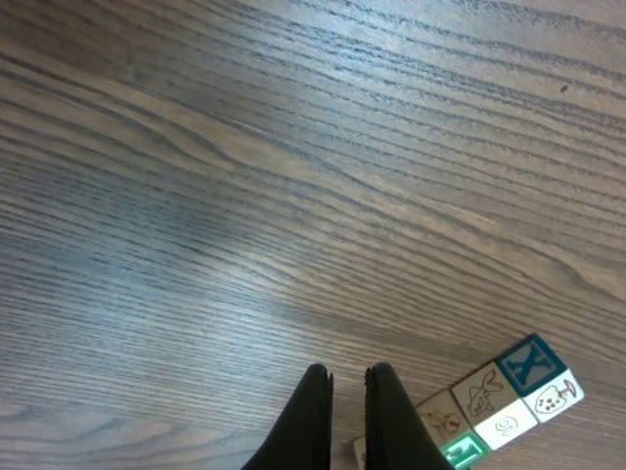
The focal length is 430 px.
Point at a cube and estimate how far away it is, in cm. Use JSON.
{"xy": [493, 406], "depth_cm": 23.5}
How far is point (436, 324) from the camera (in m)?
0.228
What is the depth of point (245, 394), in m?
0.225
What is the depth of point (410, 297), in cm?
21.6
